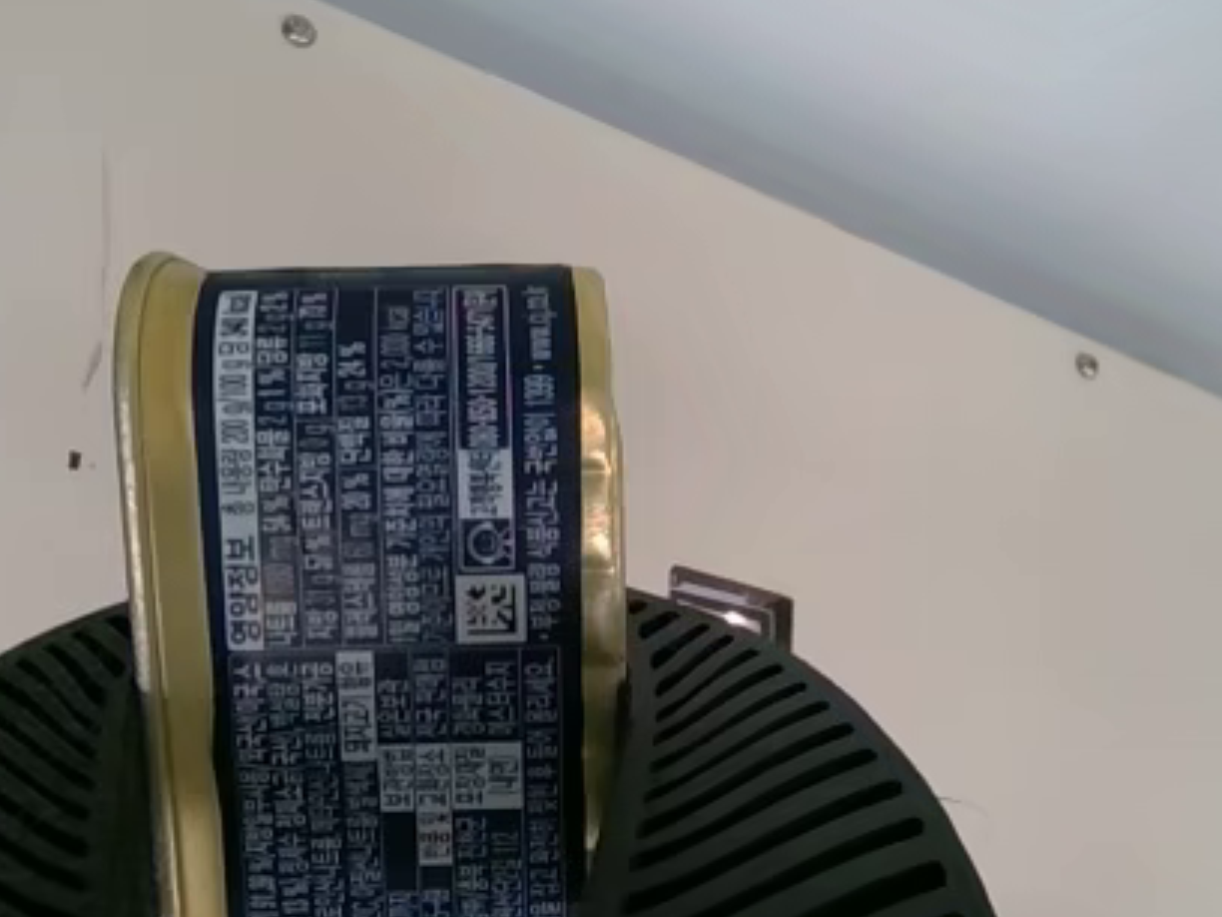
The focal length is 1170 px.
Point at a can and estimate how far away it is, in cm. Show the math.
Pixel: (369, 454)
Endpoints: (142, 683), (623, 647)
Span in pixels = sqrt((623 - 142)^2 + (683 - 647)^2) = 482 px
True span ≈ 4.7 cm
Depth = focal length * true span / span in pixels = 1170 * 4.7 / 482 = 11.4 cm
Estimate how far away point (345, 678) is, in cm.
11.4
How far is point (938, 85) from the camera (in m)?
0.558
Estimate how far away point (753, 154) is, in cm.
61.5
